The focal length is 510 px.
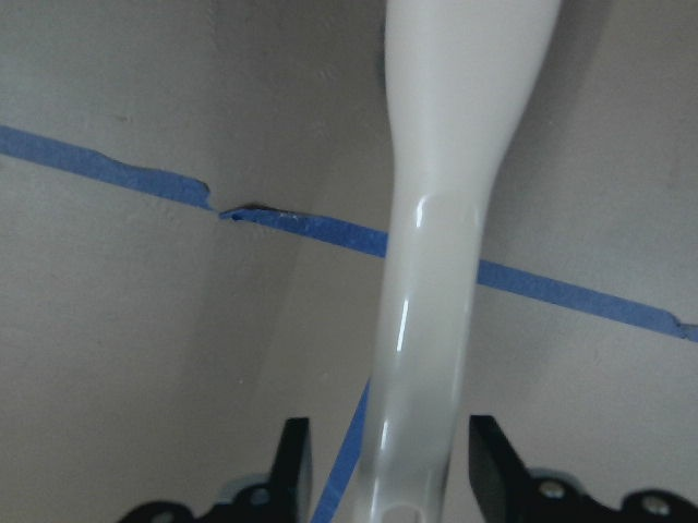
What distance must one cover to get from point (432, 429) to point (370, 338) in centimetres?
8.1

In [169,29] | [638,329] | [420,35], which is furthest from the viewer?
[638,329]

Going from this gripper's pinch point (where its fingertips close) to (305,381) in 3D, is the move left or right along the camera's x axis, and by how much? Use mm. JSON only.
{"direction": "left", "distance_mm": 31}

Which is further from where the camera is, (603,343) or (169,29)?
(603,343)

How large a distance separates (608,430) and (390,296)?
0.166m

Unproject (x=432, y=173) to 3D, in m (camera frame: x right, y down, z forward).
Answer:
(0.019, -0.021, 0.116)

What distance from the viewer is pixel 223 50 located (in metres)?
0.158

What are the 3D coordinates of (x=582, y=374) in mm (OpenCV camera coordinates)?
(99, 47, 215)

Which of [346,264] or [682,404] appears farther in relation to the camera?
[682,404]

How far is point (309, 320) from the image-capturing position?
20.1 centimetres

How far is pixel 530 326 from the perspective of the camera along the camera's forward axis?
204 millimetres

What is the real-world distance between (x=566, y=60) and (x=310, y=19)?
0.082 m

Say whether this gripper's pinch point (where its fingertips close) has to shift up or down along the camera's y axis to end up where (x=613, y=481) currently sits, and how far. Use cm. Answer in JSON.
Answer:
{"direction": "down", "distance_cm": 4.7}

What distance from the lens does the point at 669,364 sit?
0.214 m

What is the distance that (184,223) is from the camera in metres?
0.182

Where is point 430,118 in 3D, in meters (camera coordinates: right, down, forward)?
(0.018, -0.033, 0.115)

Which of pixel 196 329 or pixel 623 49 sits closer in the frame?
pixel 623 49

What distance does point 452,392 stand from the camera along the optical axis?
0.126 m

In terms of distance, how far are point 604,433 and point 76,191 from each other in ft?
0.789

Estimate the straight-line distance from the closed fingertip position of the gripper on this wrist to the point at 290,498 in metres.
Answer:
0.055

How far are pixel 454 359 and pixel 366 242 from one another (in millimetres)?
73

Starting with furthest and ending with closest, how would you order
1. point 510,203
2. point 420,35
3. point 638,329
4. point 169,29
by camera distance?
1. point 638,329
2. point 510,203
3. point 169,29
4. point 420,35

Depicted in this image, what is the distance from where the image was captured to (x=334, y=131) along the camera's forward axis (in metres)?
0.170

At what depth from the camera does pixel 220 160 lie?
0.173 meters

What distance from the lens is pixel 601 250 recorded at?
0.190m

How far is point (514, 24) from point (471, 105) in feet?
0.061

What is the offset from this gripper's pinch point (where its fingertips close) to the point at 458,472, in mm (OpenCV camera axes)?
(39, 41, 78)
